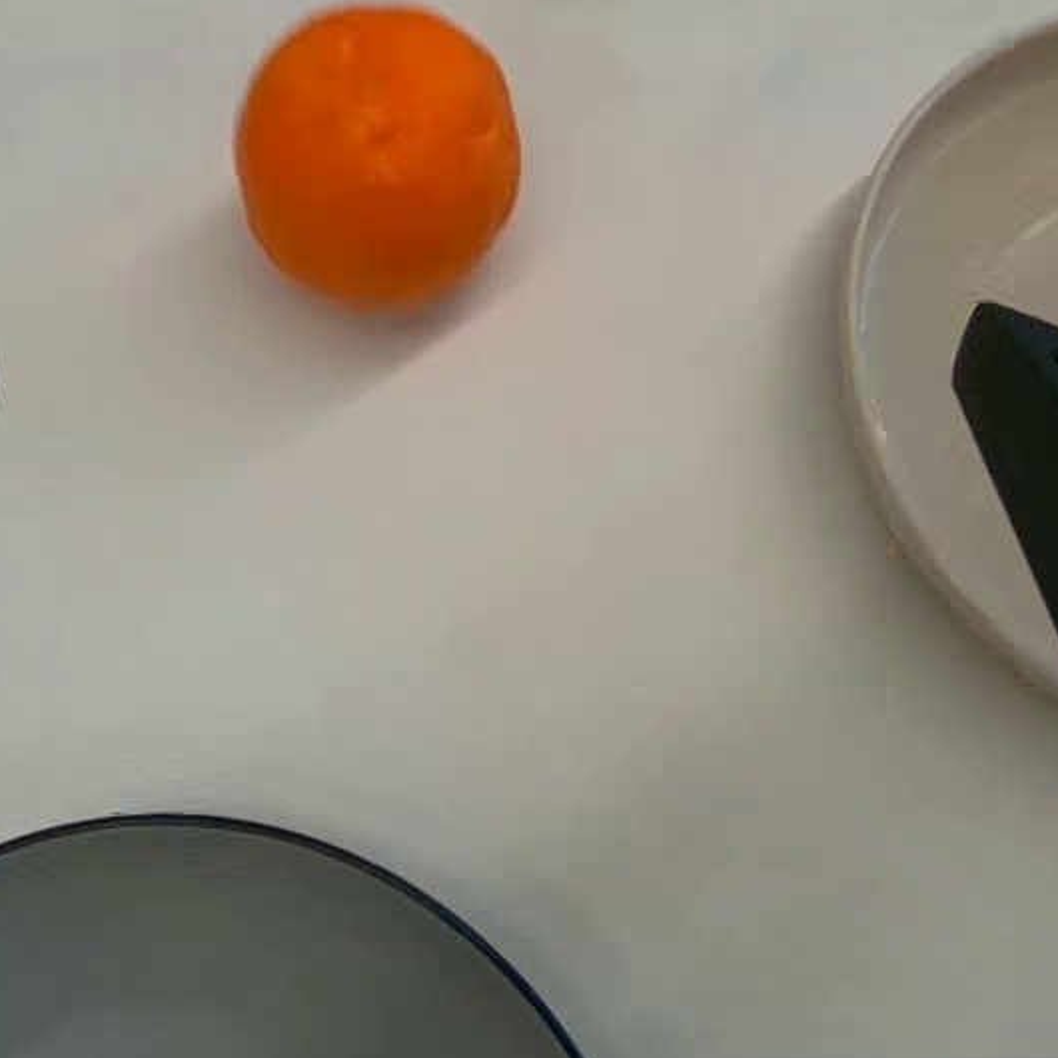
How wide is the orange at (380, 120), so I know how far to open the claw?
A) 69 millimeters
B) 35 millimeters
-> A) 69 millimeters
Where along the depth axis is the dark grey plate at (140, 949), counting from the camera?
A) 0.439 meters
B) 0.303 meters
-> B) 0.303 meters
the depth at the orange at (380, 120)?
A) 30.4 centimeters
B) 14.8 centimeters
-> A) 30.4 centimeters
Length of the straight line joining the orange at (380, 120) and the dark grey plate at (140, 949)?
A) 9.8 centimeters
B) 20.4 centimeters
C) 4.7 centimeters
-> B) 20.4 centimeters
